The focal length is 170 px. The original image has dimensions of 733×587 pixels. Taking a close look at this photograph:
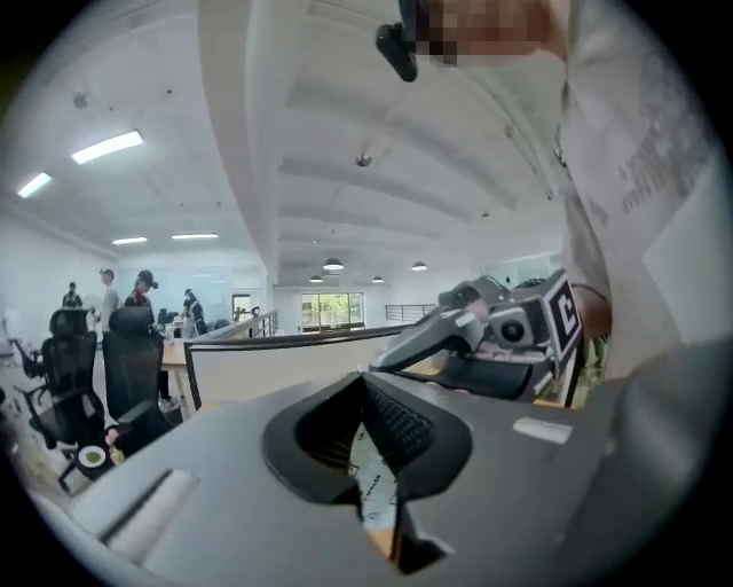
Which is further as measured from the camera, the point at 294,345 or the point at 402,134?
the point at 402,134

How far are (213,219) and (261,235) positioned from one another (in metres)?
3.38

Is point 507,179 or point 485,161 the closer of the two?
point 485,161

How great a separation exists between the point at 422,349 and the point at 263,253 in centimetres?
381.4

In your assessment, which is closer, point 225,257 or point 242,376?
point 242,376

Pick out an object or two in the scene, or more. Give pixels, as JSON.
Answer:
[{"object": "pouch", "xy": [375, 487]}]

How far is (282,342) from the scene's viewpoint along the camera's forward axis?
75.4 centimetres

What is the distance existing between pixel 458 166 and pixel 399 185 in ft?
4.67

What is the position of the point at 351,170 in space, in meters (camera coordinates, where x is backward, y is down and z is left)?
(-3.215, -2.559, 0.249)

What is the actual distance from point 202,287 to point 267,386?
5607 millimetres

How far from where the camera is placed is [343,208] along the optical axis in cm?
457.4

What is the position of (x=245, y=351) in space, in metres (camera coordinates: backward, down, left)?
(-0.641, 0.261, 0.506)

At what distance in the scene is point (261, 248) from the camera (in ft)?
9.41

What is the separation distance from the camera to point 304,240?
239.01 inches

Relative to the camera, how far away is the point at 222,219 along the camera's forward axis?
13.055 feet

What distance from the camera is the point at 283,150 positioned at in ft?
8.11

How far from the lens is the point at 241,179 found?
1.10 m

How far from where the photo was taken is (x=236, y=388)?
60.1 centimetres
